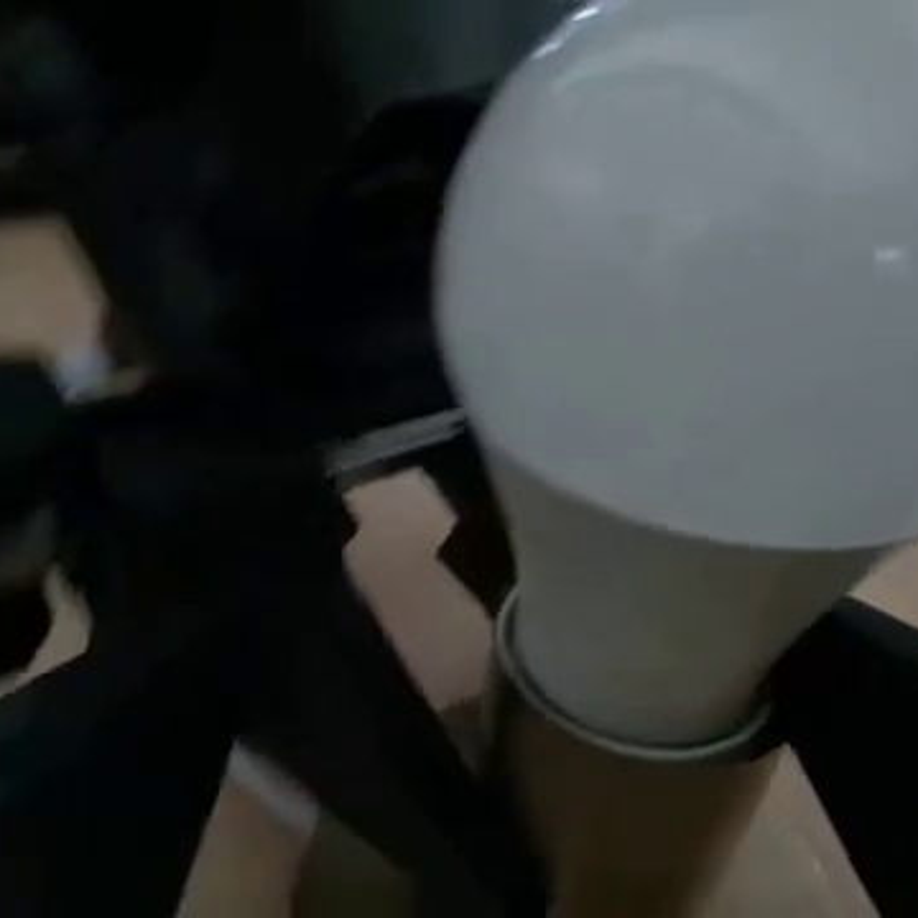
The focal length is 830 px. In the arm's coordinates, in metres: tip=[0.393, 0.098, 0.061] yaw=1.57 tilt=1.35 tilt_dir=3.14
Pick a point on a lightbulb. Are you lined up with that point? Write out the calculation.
Lightbulb: at (768, 332)
Spot straight below the gripper: below the picture
Offset right in the picture ≈ 0.013 m
Offset up in the picture ≈ -0.024 m (measured in the arm's xy plane; from this camera angle, the point appears above the landing spot)
Picture right, in the arm's axes = (cos(yaw), sin(yaw)) = (cos(1.57), sin(1.57)) = (0.001, 1.000)
Picture up, in the arm's axes = (-sin(yaw), cos(yaw)) = (-1.000, 0.001)
Move = offset right · picture right + offset up · picture up = 0.013 · (0.001, 1.000) + (-0.024) · (-1.000, 0.001) = (0.024, 0.013) m
New position = tip + move = (0.393, 0.098) + (0.024, 0.013) = (0.417, 0.111) m
Length of the move = √(0.024² + 0.013²) = 0.027 m
Lined up (within 0.02 m)? 0.027 ≥ 0.02, so no
